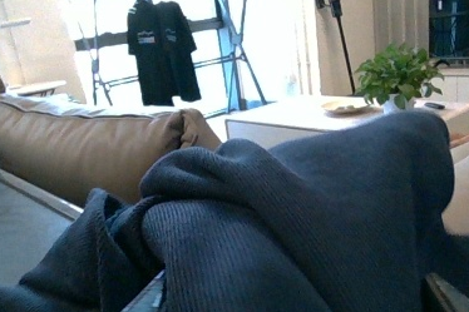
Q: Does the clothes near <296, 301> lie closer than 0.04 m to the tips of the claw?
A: yes
